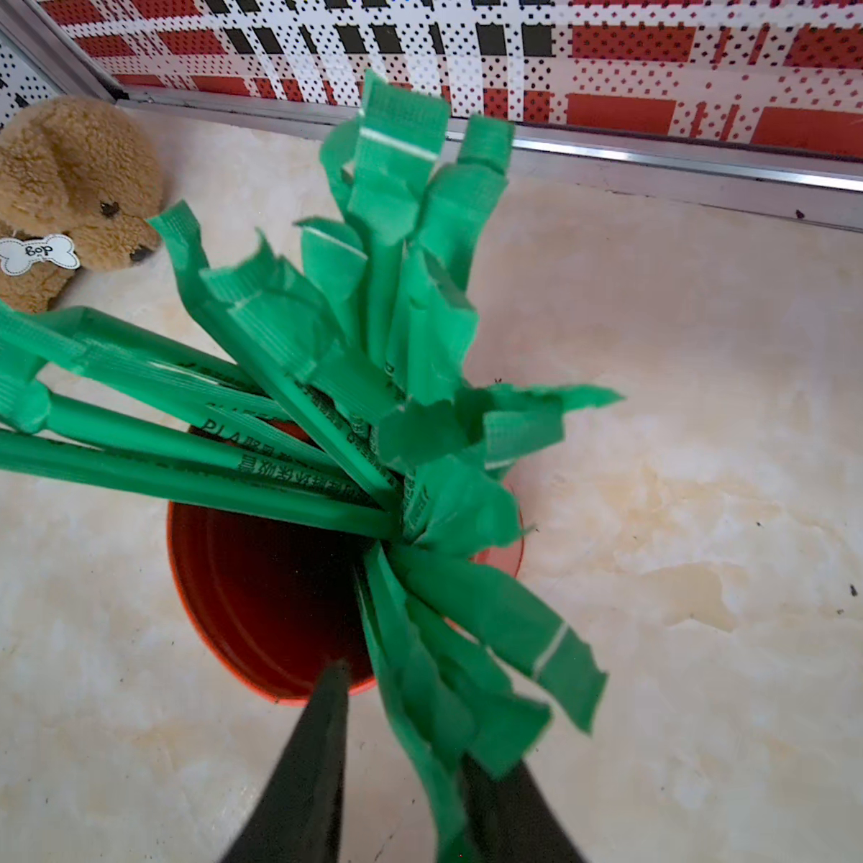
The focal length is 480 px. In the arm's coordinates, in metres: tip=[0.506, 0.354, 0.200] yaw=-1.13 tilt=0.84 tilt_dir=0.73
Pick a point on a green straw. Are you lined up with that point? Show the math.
Green straw: pixel (197, 490)
Spot straight below the gripper: (389, 700)
Error right in the image: about -0.072 m
Error up in the image: about 0.048 m
Image right, in the arm's axes = (cos(yaw), sin(yaw)) = (cos(-1.13), sin(-1.13)) = (0.427, -0.904)
Image up, in the arm's axes = (-sin(yaw), cos(yaw)) = (0.904, 0.427)
Move = error right * image right + error up * image up = -0.072 * (0.427, -0.904) + 0.048 * (0.904, 0.427) = (0.013, 0.086) m
New position = tip + move = (0.506, 0.354) + (0.013, 0.086) = (0.519, 0.440) m
Distance to move = sqrt(0.013^2 + 0.086^2) = 0.087 m
Lined up (within 0.02 m)? 0.087 >= 0.02, so no
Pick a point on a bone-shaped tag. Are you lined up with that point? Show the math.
Bone-shaped tag: pixel (19, 253)
Spot straight below the gripper: (389, 700)
Error right in the image: about -0.330 m
Error up in the image: about 0.248 m
Image right, in the arm's axes = (cos(yaw), sin(yaw)) = (cos(-1.13), sin(-1.13)) = (0.427, -0.904)
Image up, in the arm's axes = (-sin(yaw), cos(yaw)) = (0.904, 0.427)
Move = error right * image right + error up * image up = -0.330 * (0.427, -0.904) + 0.248 * (0.904, 0.427) = (0.083, 0.404) m
New position = tip + move = (0.506, 0.354) + (0.083, 0.404) = (0.589, 0.758) m
Distance to move = sqrt(0.083^2 + 0.404^2) = 0.412 m
Lined up (within 0.02 m)? 0.412 >= 0.02, so no
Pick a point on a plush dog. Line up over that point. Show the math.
Plush dog: pixel (62, 175)
Spot straight below the gripper: (389, 700)
Error right in the image: about -0.267 m
Error up in the image: about 0.278 m
Image right, in the arm's axes = (cos(yaw), sin(yaw)) = (cos(-1.13), sin(-1.13)) = (0.427, -0.904)
Image up, in the arm's axes = (-sin(yaw), cos(yaw)) = (0.904, 0.427)
Move = error right * image right + error up * image up = -0.267 * (0.427, -0.904) + 0.278 * (0.904, 0.427) = (0.137, 0.360) m
New position = tip + move = (0.506, 0.354) + (0.137, 0.360) = (0.643, 0.714) m
Distance to move = sqrt(0.137^2 + 0.360^2) = 0.385 m
Lined up before moving (within 0.02 m)? 0.385 >= 0.02, so no
